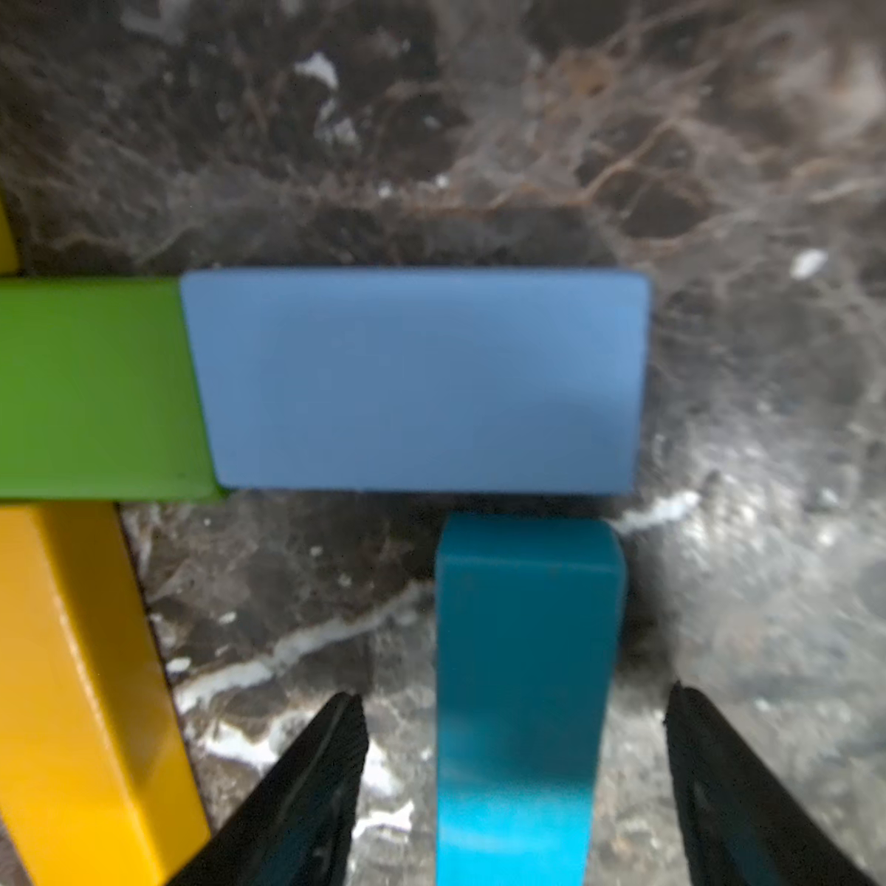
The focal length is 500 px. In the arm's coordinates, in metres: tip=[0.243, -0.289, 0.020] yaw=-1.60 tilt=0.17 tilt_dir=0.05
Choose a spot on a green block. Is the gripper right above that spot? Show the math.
Green block: pixel (4, 387)
Going straight down, the gripper lands at: (509, 711)
Gap right in the picture ≈ -0.070 m
Gap up in the picture ≈ 0.062 m
Picture right, in the arm's axes = (cos(yaw), sin(yaw)) = (cos(-1.60), sin(-1.60)) = (-0.029, -1.000)
Picture up, in the arm's axes = (-sin(yaw), cos(yaw)) = (1.000, -0.029)
Move = gap right × picture right + gap up × picture up = -0.070 × (-0.029, -1.000) + 0.062 × (1.000, -0.029) = (0.064, 0.068) m
Goal = tip + move = (0.243, -0.289) + (0.064, 0.068) = (0.307, -0.221) m
Length of the move = √(0.064² + 0.068²) = 0.093 m
Lined up (within 0.02 m)? 0.093 ≥ 0.02, so no
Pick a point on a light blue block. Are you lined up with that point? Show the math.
Light blue block: pixel (530, 652)
Going straight down, the gripper lands at: (509, 711)
Gap right in the picture ≈ 0.003 m
Gap up in the picture ≈ 0.023 m
Picture right, in the arm's axes = (cos(yaw), sin(yaw)) = (cos(-1.60), sin(-1.60)) = (-0.029, -1.000)
Picture up, in the arm's axes = (-sin(yaw), cos(yaw)) = (1.000, -0.029)
Move = gap right × picture right + gap up × picture up = 0.003 × (-0.029, -1.000) + 0.023 × (1.000, -0.029) = (0.023, -0.004) m
Goal = tip + move = (0.243, -0.289) + (0.023, -0.004) = (0.266, -0.293) m
Length of the move = √(0.023² + (-0.004)²) = 0.023 m
Lined up (within 0.02 m)? 0.023 ≥ 0.02, so no
